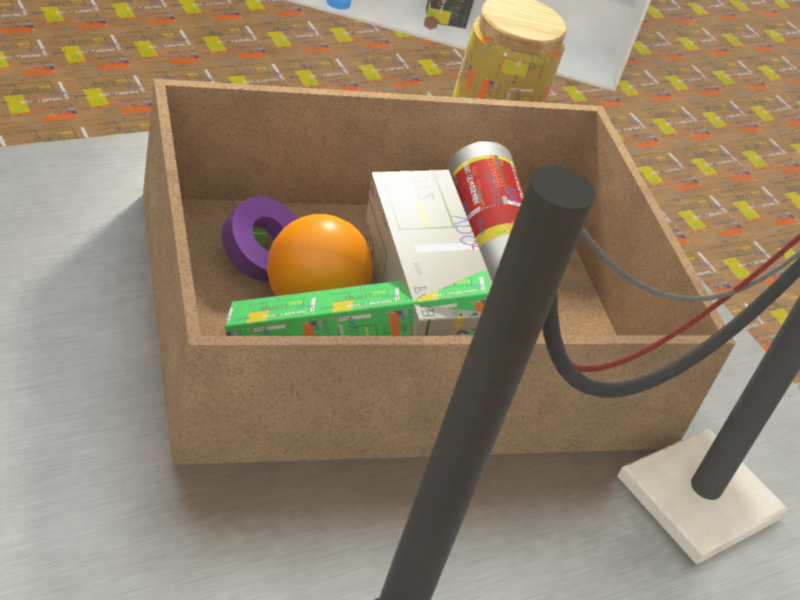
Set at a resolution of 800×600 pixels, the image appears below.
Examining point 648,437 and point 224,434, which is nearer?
point 224,434

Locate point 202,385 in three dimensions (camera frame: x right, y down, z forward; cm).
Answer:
(-13.0, 5.6, 81.1)

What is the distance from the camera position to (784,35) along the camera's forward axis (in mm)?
3437

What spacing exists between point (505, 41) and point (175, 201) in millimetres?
378

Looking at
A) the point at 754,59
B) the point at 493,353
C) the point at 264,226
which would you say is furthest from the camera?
the point at 754,59

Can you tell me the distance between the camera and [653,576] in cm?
88.1

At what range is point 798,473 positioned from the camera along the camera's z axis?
99.1cm

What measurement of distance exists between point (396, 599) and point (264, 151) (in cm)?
46.4

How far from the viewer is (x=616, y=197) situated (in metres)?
1.07

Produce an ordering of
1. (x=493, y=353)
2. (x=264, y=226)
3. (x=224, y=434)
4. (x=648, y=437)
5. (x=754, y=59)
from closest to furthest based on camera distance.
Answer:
(x=493, y=353), (x=224, y=434), (x=648, y=437), (x=264, y=226), (x=754, y=59)

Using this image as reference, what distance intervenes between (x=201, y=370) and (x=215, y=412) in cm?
4.4

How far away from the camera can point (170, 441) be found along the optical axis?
34.25 inches

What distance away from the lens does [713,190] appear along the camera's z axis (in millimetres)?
2774

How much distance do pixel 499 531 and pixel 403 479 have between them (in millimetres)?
79

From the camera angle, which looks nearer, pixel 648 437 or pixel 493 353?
pixel 493 353

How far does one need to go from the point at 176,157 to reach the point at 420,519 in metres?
0.48

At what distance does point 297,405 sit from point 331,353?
5.4cm

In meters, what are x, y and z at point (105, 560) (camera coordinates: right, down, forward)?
(-0.190, 0.168, 0.793)

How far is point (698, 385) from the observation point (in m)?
0.93

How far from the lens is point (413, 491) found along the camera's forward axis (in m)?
0.89

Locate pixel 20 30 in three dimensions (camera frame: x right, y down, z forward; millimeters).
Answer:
(-817, -580, 2644)

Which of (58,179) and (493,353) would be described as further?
(58,179)

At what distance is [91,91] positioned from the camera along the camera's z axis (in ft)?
8.32
